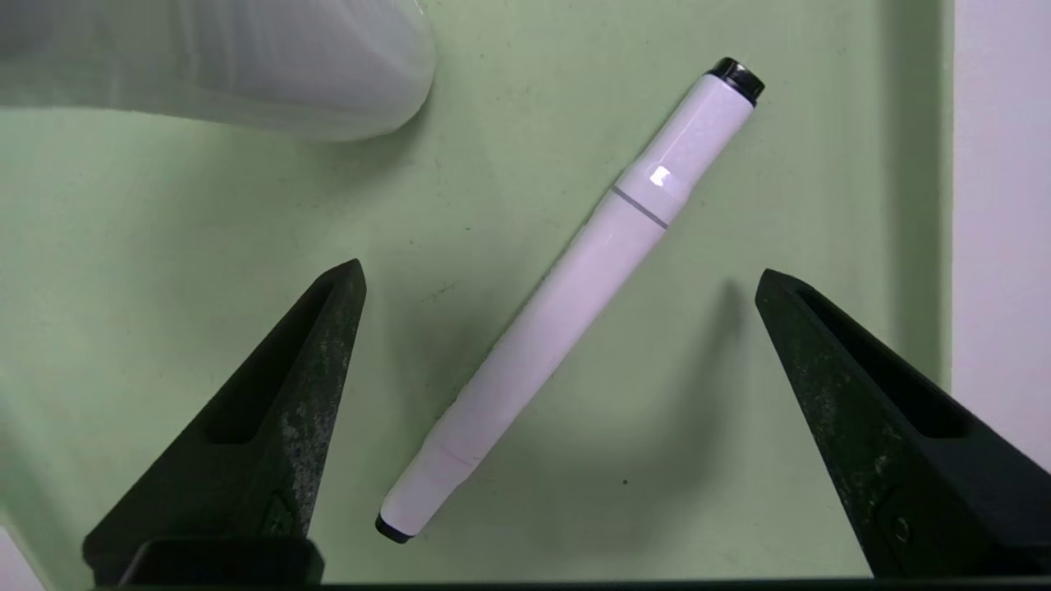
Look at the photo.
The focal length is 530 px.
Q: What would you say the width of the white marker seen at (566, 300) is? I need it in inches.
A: 0.6 inches.
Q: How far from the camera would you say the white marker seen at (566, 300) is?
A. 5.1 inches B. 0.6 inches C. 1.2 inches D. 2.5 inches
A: A.
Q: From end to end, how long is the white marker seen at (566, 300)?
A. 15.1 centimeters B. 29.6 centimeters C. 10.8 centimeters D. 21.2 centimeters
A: A.
